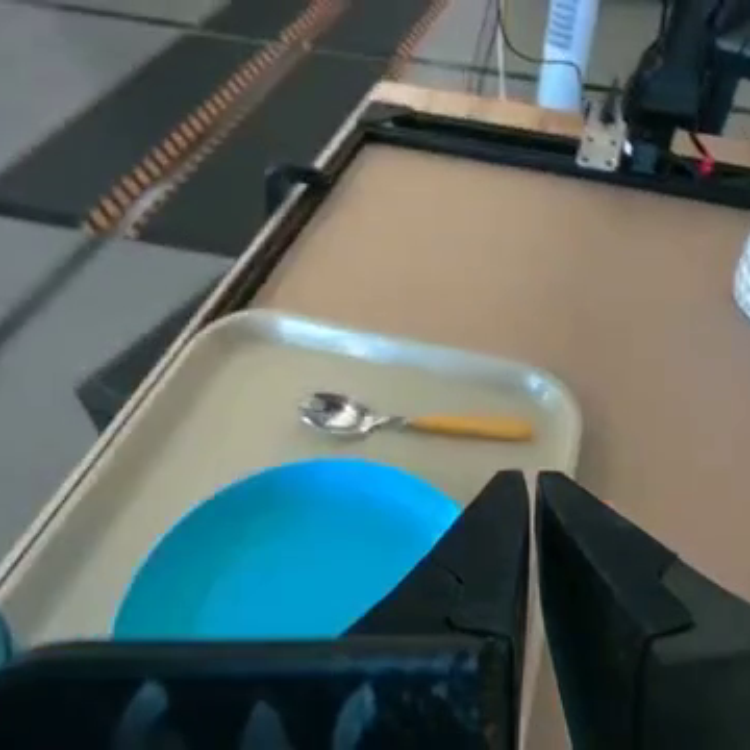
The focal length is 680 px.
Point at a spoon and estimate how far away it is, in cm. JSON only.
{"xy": [336, 415], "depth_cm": 57.2}
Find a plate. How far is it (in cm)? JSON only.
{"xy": [278, 563], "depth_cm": 47.9}
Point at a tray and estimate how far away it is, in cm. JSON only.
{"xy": [211, 428], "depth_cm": 56.7}
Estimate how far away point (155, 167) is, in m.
2.40
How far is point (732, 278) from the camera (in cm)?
73.8
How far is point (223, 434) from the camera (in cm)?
56.4
